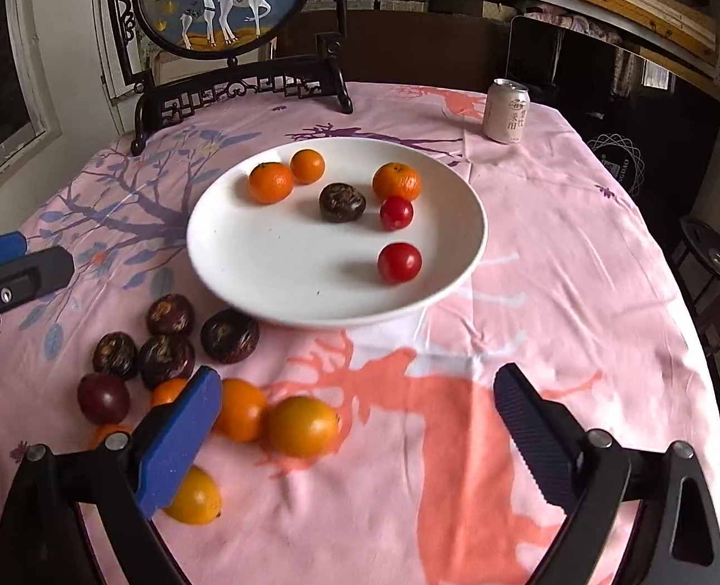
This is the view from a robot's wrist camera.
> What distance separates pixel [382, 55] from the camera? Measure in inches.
I'd estimate 38.5 inches.
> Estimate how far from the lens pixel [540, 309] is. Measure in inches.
9.5 inches or so.
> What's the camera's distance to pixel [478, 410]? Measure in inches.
Pixel [478, 410] sits about 7.6 inches away.
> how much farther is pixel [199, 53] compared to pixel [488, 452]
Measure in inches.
Approximately 9.6 inches.
